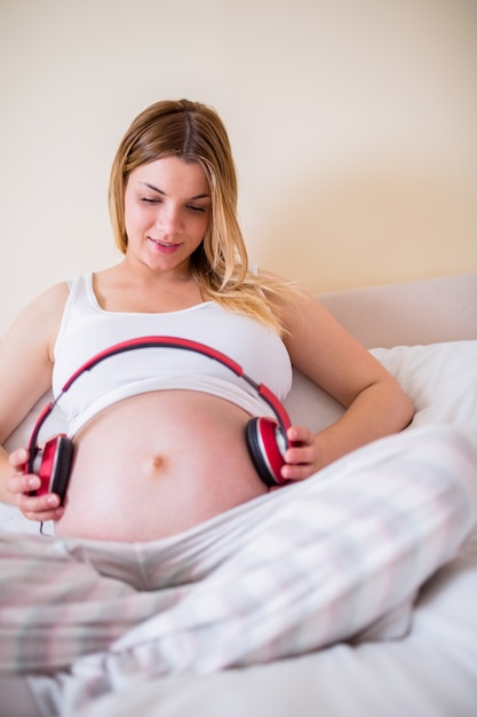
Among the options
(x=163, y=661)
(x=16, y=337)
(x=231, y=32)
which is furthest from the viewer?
(x=231, y=32)

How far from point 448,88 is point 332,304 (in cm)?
68

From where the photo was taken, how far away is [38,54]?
1.33 m

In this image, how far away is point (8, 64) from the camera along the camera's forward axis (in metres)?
1.32

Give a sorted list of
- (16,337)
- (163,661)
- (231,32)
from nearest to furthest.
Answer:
(163,661)
(16,337)
(231,32)

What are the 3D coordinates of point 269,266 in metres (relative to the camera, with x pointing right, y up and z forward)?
(0.09, 0.25, 1.46)

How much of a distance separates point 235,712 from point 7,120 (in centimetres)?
140

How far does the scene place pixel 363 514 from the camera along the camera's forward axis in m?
0.53

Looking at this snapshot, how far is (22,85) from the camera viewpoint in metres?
1.33

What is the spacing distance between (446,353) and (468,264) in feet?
1.58

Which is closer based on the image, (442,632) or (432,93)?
(442,632)

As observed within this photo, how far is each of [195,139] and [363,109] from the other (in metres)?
0.63

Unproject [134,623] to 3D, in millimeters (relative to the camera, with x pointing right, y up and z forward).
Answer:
(-106, -269, 537)

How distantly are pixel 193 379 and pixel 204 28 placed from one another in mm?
988

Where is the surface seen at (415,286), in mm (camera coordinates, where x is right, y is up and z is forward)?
(438, 177, 1305)

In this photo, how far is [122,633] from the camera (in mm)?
528

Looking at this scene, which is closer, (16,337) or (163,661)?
(163,661)

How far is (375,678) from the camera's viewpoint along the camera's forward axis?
457 millimetres

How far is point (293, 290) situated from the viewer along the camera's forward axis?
3.53ft

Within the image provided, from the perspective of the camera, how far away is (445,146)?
1.42m

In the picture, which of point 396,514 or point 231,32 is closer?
point 396,514

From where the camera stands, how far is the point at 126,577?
67 centimetres

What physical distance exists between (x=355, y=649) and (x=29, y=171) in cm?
131
